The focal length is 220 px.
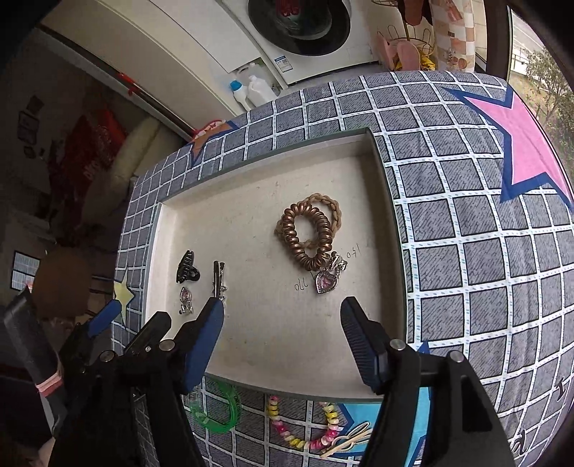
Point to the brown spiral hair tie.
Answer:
(305, 239)

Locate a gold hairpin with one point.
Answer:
(350, 437)

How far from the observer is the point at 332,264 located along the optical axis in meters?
0.17

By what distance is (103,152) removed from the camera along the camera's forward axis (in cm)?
109.3

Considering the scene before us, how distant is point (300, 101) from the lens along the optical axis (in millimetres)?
248

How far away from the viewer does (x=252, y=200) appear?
9.27 inches

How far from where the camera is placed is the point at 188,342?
2.96 inches

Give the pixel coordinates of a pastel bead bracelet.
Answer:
(305, 428)

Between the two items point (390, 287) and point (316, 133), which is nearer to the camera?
point (390, 287)

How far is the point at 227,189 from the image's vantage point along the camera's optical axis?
10.13 inches

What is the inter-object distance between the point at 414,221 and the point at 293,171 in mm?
129

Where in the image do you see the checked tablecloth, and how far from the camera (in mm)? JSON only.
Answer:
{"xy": [466, 215], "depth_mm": 131}

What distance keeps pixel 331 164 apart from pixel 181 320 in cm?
24.8

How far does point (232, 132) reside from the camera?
0.29 meters

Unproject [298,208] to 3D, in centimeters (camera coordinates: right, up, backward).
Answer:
(1.5, 3.2, -18.7)

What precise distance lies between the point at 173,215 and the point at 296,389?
283 mm

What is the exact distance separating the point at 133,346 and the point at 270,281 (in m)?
0.13

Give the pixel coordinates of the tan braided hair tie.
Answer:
[328,208]

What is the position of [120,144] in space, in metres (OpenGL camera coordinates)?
(-1.089, 0.685, -1.088)

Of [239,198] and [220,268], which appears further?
[239,198]

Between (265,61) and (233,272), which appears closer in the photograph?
(233,272)

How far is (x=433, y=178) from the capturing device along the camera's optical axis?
0.499 feet
